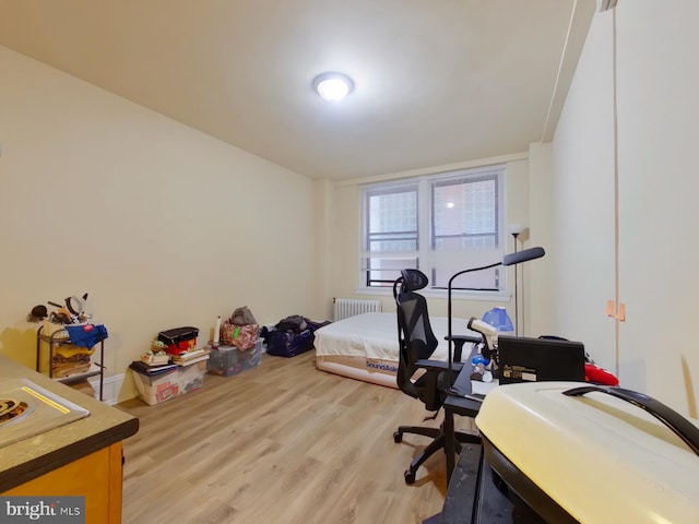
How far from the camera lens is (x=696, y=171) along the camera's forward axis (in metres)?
0.81

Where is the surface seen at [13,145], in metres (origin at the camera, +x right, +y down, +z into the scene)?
(-2.33, -0.81, 2.11)

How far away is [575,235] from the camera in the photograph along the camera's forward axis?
2.21 meters

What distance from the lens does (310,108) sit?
9.25ft

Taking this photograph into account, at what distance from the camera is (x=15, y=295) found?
6.97ft

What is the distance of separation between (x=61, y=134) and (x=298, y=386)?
2900mm

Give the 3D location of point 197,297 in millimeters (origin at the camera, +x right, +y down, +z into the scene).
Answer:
(-1665, 388, 3320)

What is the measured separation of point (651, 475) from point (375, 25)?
2.26 meters

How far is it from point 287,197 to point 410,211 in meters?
1.91

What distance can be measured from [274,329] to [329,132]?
2623 mm

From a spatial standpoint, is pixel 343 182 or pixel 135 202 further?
pixel 343 182

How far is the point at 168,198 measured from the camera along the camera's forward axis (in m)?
3.04

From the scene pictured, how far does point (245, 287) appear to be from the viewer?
391cm

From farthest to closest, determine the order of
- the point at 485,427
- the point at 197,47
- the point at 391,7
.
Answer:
the point at 197,47 → the point at 391,7 → the point at 485,427

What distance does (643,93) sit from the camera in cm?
110

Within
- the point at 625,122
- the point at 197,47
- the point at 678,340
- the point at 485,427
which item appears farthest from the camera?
the point at 197,47

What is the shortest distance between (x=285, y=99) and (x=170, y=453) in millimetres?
2829

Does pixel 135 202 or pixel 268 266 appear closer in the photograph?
pixel 135 202

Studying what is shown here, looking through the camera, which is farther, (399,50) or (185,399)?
(185,399)

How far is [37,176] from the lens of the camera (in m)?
2.21

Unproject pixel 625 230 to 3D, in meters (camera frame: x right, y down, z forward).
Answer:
(1.16, -0.13, 1.28)

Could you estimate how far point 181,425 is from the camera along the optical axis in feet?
7.63

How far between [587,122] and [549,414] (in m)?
2.10
